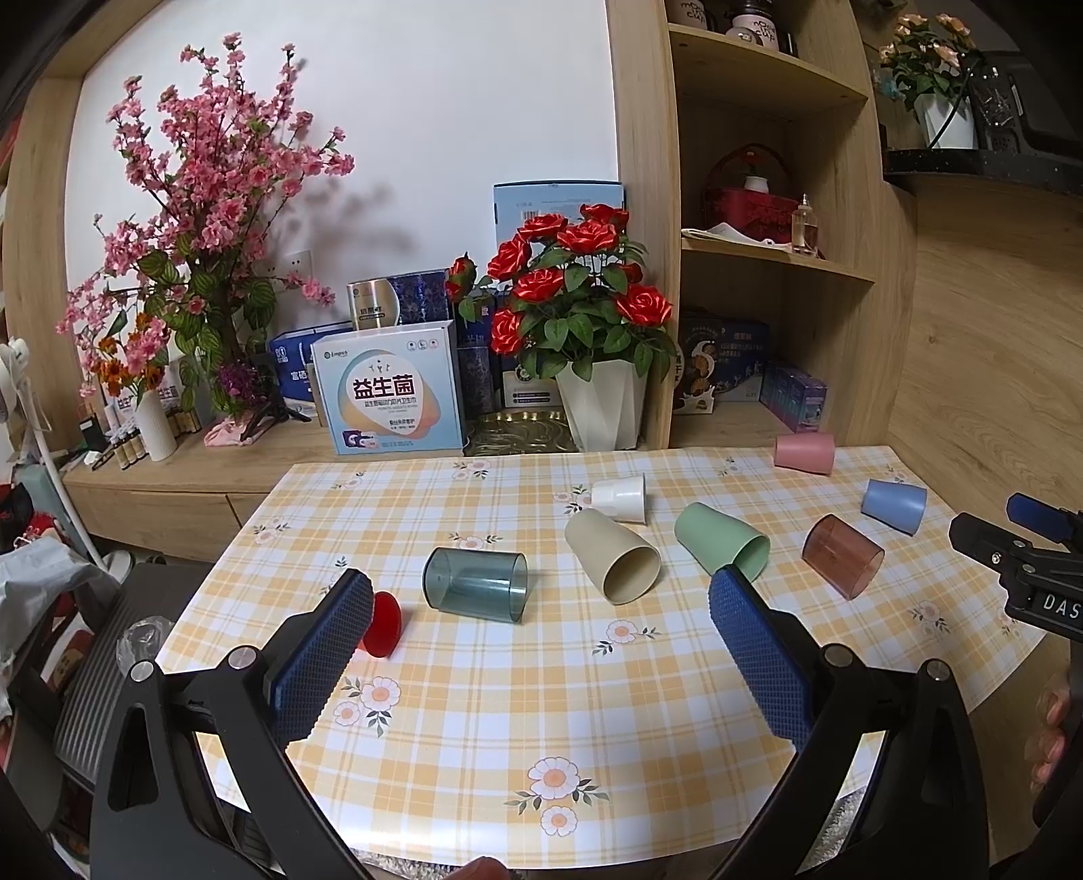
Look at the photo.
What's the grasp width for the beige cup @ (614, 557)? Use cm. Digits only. 6.3
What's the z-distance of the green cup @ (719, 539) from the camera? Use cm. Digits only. 40.9
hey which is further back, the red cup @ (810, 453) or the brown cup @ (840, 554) red cup
